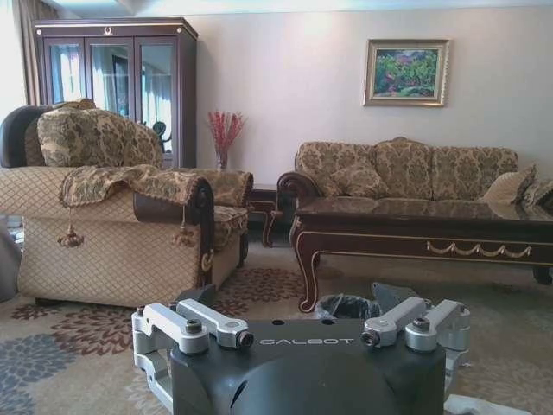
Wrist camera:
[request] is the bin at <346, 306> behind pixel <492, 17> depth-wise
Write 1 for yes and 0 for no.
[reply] 0
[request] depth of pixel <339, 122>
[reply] About 3.62 m from the camera.
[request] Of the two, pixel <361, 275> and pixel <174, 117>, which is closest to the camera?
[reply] That would be pixel <361, 275>.
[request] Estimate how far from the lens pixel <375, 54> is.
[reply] Estimated at 3.48 m.
